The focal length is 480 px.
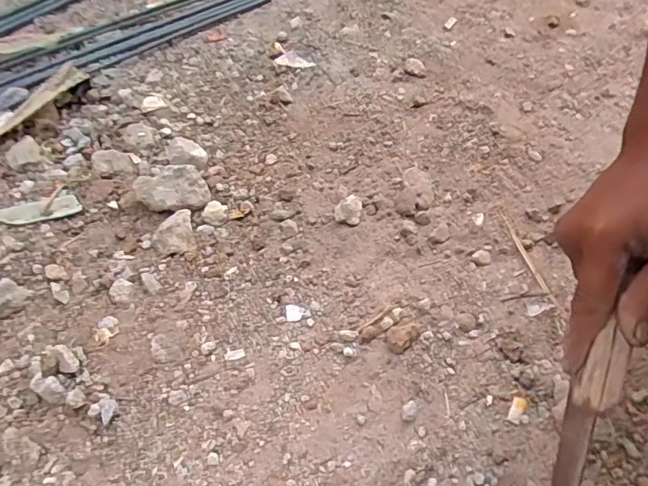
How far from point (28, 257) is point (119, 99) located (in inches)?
10.88

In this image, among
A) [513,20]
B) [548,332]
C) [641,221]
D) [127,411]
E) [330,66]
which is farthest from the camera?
[513,20]

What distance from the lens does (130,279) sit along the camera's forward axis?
0.496m

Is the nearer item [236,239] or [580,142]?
[236,239]

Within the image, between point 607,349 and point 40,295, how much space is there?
495mm

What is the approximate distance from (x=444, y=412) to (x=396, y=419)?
4.1 centimetres

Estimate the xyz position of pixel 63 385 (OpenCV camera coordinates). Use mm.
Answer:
(-227, 124, 421)

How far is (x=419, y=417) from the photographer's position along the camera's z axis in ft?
1.352

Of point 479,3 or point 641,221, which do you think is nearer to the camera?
point 641,221

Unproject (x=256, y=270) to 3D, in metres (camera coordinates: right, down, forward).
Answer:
(-0.071, 0.028, 0.504)

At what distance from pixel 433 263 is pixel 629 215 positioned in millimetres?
247

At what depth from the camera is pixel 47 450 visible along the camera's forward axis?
0.401 meters

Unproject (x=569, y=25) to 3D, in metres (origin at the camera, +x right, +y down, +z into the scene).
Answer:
(0.410, -0.362, 0.804)

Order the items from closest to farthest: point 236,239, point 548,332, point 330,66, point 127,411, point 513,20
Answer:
point 127,411 → point 548,332 → point 236,239 → point 330,66 → point 513,20

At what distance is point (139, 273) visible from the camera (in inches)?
19.71

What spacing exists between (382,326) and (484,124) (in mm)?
340

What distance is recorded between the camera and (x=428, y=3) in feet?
2.769

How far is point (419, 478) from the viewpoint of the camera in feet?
1.252

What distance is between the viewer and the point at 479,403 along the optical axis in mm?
416

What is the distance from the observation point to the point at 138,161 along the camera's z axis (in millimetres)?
603

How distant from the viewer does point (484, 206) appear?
22.04 inches

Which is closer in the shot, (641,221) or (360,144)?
(641,221)

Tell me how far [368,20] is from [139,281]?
1.901ft
